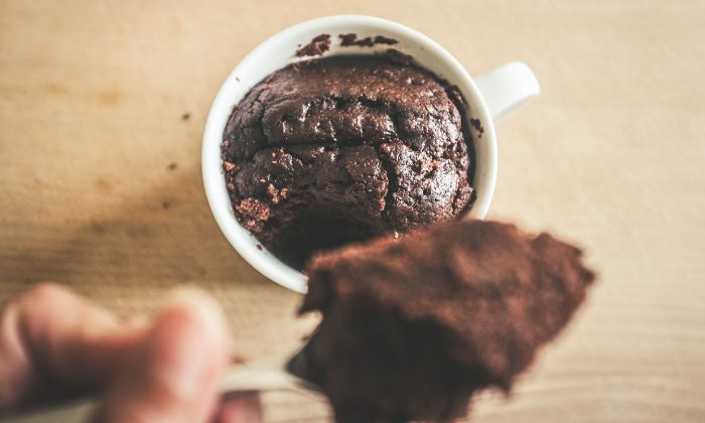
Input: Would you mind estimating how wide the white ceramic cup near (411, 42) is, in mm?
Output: ~79 millimetres
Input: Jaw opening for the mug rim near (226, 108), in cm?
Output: ~8.3 centimetres
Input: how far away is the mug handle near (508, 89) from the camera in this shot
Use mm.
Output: ~245 millimetres
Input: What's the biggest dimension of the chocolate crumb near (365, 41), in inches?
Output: ~0.7 inches
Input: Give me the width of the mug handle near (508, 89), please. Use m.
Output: ~0.016 metres
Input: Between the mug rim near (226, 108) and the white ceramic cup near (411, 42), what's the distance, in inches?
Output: ~2.2 inches
